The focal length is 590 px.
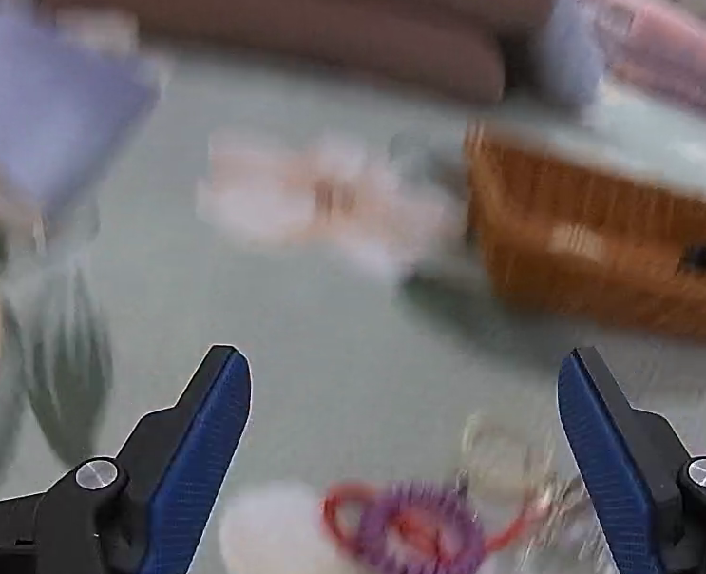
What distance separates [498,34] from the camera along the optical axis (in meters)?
0.74

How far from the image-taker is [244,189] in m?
0.43

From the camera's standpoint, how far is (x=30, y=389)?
0.24 meters

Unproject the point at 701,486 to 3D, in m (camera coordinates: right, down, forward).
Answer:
(0.049, 0.031, 0.071)

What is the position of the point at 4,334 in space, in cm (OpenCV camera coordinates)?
(-17.6, 3.0, 25.9)

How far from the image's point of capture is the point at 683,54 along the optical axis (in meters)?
1.19

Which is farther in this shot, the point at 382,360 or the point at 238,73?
the point at 238,73

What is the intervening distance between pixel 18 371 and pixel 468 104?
65.0cm

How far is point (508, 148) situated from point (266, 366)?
298 millimetres

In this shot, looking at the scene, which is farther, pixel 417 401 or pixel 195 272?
pixel 195 272

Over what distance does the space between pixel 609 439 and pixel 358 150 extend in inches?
18.57

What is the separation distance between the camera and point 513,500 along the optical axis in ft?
0.85

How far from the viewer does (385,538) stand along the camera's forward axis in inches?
8.81

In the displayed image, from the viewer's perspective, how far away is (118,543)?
0.07 metres

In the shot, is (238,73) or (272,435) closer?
(272,435)

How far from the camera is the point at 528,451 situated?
0.923 ft

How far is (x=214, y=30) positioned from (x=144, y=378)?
52.5cm
